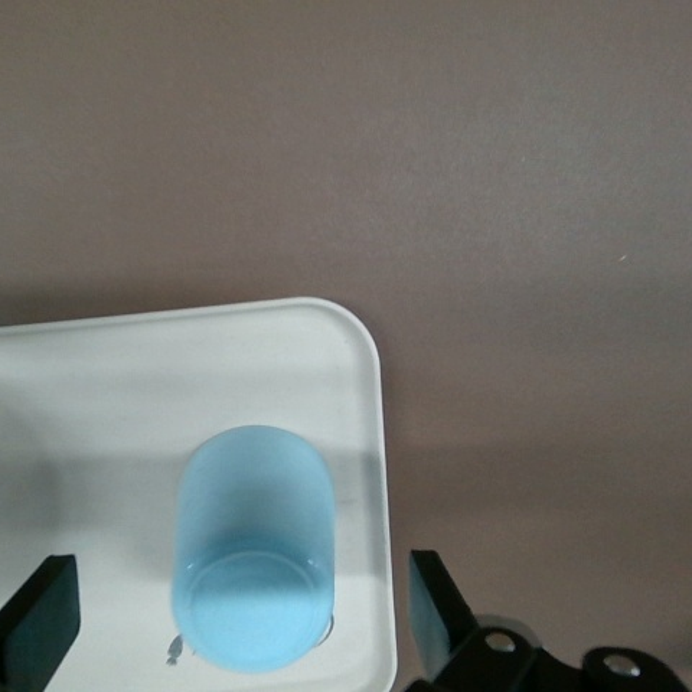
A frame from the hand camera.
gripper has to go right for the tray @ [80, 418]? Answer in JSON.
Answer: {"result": false}
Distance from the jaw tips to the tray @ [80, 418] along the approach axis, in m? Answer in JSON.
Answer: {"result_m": 0.095}
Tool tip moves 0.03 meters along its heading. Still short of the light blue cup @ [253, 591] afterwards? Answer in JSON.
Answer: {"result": false}
